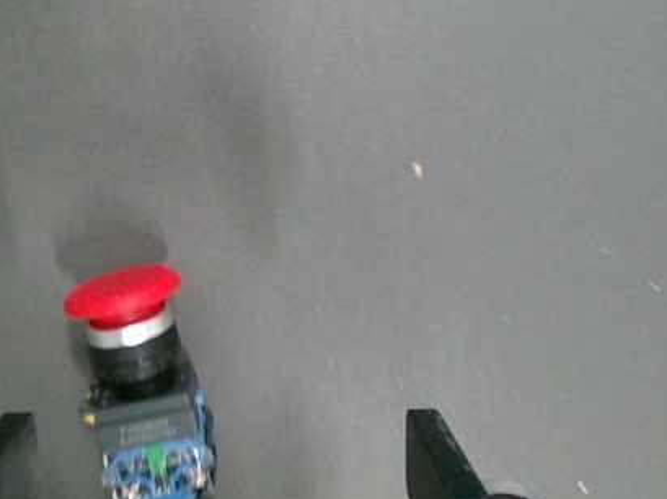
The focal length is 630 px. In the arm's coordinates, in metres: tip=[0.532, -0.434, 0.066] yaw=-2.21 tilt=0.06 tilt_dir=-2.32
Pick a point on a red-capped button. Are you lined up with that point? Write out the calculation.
Red-capped button: pixel (139, 379)
Going straight down, the gripper lands at: (225, 361)
Offset right in the image ≈ -0.028 m
Offset up in the image ≈ 0.004 m
Image right, in the arm's axes = (cos(yaw), sin(yaw)) = (cos(-2.21), sin(-2.21)) = (-0.597, -0.803)
Image up, in the arm's axes = (-sin(yaw), cos(yaw)) = (0.803, -0.597)
Move = offset right × image right + offset up × image up = -0.028 × (-0.597, -0.803) + 0.004 × (0.803, -0.597) = (0.020, 0.020) m
New position = tip + move = (0.532, -0.434) + (0.020, 0.020) = (0.552, -0.414) m
Length of the move = √(0.020² + 0.020²) = 0.028 m
Lined up (within 0.02 m)? 0.028 ≥ 0.02, so no
